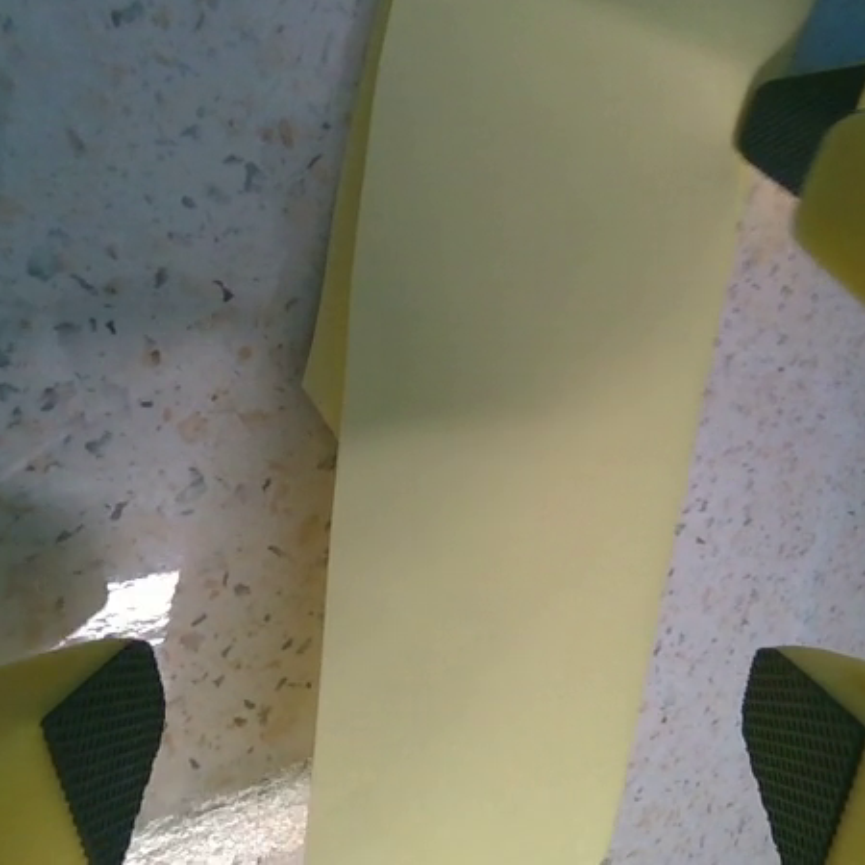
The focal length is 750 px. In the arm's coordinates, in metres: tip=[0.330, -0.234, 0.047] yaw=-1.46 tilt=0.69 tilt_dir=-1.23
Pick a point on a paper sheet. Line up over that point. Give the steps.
Paper sheet: pixel (543, 264)
Where the gripper would land: (313, 559)
Offset right in the image ≈ 0.047 m
Offset up in the image ≈ 0.043 m
Image right, in the arm's axes = (cos(yaw), sin(yaw)) = (cos(-1.46), sin(-1.46)) = (0.111, -0.994)
Image up, in the arm's axes = (-sin(yaw), cos(yaw)) = (0.994, 0.111)
Move = offset right × image right + offset up × image up = 0.047 × (0.111, -0.994) + 0.043 × (0.994, 0.111) = (0.048, -0.042) m
New position = tip + move = (0.330, -0.234) + (0.048, -0.042) = (0.378, -0.276) m
Distance to move = √(0.048² + (-0.042)²) = 0.064 m
Lined up before moving (within 0.02 m)? 0.064 ≥ 0.02, so no
